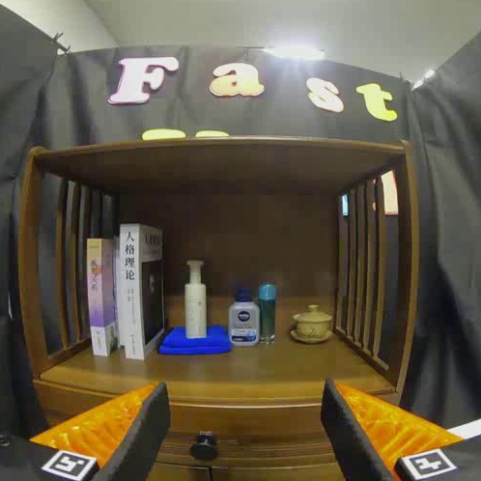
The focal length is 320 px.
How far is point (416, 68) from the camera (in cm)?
107.8
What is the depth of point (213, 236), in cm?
72.5
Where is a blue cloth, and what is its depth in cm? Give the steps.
Position in the image: (177, 344)
Endpoints: (162, 341), (229, 339)
Apparent size = sqrt((229 - 162)^2 + (341 - 339)^2) = 67 px
Physical size ≈ 12.6 cm
Distance = focal length * physical size / apparent size = 320 * 12.6 / 67 = 60.2 cm
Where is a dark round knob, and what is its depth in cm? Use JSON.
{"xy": [202, 448], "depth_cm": 33.8}
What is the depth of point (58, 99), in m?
0.894
